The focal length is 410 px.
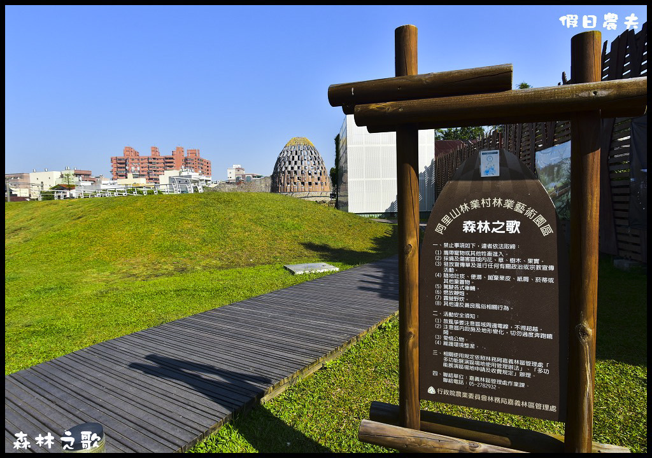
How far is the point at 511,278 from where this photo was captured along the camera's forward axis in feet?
9.27

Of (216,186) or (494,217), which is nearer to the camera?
(494,217)

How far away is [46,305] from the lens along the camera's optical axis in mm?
8945

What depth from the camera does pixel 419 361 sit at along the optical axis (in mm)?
3082

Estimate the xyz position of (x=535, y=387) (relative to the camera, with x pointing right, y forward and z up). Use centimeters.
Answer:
(143, 281, -107)

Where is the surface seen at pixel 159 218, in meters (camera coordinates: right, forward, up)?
(-7.59, 18.84, 0.48)

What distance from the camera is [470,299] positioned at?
2920 millimetres

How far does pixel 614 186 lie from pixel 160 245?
14579 millimetres

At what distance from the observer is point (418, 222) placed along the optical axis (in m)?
3.03

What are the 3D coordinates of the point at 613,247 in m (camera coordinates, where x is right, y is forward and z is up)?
(6.94, 9.98, -0.44)

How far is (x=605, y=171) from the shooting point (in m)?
9.93

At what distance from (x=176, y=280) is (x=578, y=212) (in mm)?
10621

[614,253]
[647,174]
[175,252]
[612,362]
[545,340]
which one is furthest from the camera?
[175,252]

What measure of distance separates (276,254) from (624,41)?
11.8 m

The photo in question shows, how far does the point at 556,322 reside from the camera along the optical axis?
276 cm

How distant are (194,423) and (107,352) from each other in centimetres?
263

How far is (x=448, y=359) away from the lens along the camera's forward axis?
2.99 meters

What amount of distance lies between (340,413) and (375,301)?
13.2 ft

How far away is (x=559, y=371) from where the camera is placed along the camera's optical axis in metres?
2.77

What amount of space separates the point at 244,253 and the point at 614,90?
547 inches

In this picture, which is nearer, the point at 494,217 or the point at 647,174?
the point at 494,217

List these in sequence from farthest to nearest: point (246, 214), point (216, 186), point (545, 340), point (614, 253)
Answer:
point (216, 186) > point (246, 214) > point (614, 253) > point (545, 340)

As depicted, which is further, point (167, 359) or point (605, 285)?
point (605, 285)
